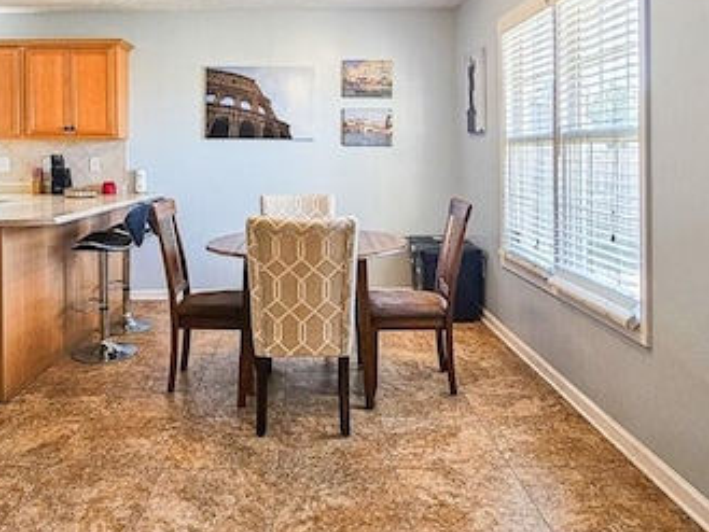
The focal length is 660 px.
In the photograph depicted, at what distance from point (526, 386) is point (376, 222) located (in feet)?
7.47

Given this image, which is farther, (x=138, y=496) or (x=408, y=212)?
(x=408, y=212)

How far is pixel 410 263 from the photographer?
17.7 ft

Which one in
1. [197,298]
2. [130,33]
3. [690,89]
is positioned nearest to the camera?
[690,89]

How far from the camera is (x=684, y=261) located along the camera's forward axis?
229 cm

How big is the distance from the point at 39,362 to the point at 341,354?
183 centimetres

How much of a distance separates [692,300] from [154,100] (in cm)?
426

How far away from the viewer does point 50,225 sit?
3.34 m

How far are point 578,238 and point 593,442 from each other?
90 cm

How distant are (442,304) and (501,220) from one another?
3.89ft

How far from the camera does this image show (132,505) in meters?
2.26

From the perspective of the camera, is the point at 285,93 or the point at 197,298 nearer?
the point at 197,298

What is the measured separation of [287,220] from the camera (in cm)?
265

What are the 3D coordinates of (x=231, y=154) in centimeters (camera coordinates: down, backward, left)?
(-94, -528, 103)

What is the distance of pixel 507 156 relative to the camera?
13.7ft

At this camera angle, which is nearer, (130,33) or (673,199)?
(673,199)

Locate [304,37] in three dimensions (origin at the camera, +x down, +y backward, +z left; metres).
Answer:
(-1.88, -5.17, 0.41)

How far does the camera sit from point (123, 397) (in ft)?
10.7

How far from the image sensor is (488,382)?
3594mm

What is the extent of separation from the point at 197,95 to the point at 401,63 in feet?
5.61

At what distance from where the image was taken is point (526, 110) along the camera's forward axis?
3786 millimetres

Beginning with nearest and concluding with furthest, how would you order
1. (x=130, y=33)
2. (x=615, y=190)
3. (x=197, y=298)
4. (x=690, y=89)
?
(x=690, y=89), (x=615, y=190), (x=197, y=298), (x=130, y=33)

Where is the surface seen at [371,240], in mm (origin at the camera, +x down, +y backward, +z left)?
(-155, -3544, -81)
